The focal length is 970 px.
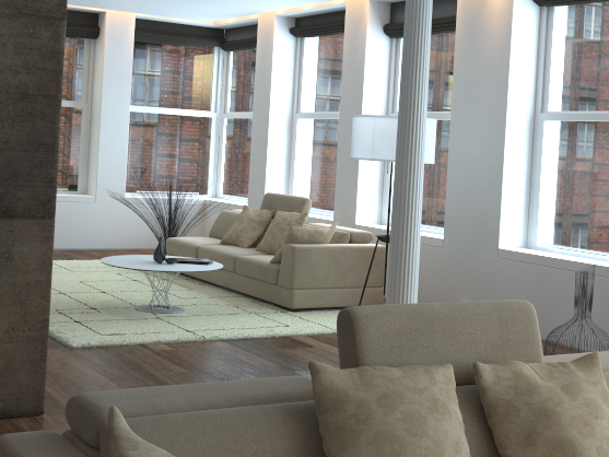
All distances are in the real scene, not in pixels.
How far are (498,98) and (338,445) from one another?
6134 mm

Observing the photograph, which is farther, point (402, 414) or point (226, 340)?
point (226, 340)

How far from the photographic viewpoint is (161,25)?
12.5 m

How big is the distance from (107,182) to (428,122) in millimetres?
5482

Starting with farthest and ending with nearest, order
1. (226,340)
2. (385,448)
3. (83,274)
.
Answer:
(83,274) → (226,340) → (385,448)

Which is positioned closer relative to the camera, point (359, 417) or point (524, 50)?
point (359, 417)

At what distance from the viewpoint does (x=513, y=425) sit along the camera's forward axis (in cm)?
307

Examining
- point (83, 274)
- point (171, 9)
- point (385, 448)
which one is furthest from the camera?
point (171, 9)

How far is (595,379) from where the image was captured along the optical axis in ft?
10.8

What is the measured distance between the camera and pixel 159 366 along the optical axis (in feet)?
20.1

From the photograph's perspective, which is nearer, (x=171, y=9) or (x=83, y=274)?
(x=83, y=274)

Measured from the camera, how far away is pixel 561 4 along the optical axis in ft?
26.8

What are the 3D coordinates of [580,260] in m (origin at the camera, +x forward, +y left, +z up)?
(7.75, -2.14, -0.24)

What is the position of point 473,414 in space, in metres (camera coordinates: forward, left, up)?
(3.12, -0.52, -0.58)

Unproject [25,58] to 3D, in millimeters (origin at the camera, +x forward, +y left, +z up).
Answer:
(4649, 1371, 834)

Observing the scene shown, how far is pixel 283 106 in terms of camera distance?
1163 centimetres

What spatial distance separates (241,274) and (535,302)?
2681 mm

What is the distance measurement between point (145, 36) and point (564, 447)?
10263 millimetres

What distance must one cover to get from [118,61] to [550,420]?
9836 mm

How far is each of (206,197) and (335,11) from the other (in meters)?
3.56

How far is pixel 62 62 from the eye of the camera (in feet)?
15.6

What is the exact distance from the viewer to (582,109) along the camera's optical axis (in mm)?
8105

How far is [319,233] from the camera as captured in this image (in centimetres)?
857
